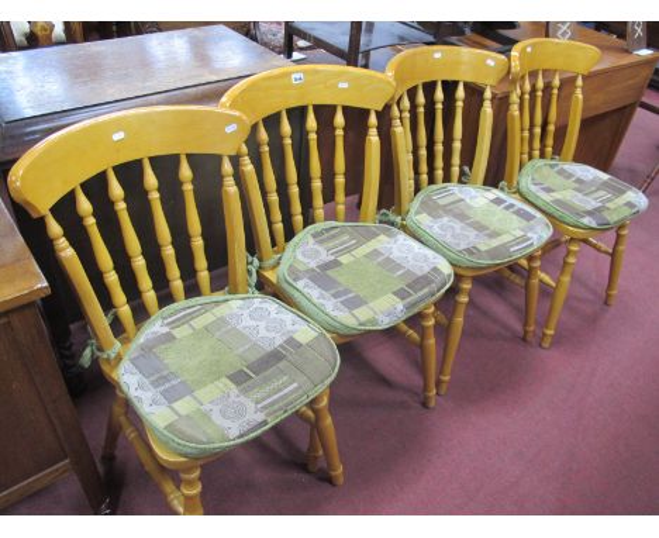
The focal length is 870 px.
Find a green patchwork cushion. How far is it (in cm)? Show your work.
Pixel: (223, 369)
Edge pixels: (124, 392), (335, 347)
Apparent size = √((335 - 124)² + (392 - 347)²) = 216 px
True size ≈ 40.9 cm
Distance from the camera = focal length × true size / apparent size = 870 × 40.9 / 216 = 164.7 cm
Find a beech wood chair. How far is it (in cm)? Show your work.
Pixel: (183, 340)
Edge pixels: (93, 120), (335, 483)
Apparent size = √((335 - 93)² + (483 - 120)²) = 436 px
True size ≈ 82.9 cm
Distance from the camera = focal length × true size / apparent size = 870 × 82.9 / 436 = 165.4 cm
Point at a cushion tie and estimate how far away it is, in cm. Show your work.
Pixel: (95, 348)
Edge pixels: (85, 366), (116, 310)
Apparent size = √((116 - 85)² + (366 - 310)²) = 64 px
True size ≈ 12.6 cm
Distance from the camera = focal length × true size / apparent size = 870 × 12.6 / 64 = 171.3 cm
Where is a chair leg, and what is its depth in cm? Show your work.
Pixel: (454, 333)
Edge pixels: (441, 393), (466, 276)
Apparent size = √((466 - 441)² + (393 - 276)²) = 120 px
True size ≈ 29.3 cm
Distance from the camera = focal length × true size / apparent size = 870 × 29.3 / 120 = 212.4 cm
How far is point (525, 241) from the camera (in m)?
2.069
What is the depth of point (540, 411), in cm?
221.9
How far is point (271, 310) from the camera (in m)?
1.788
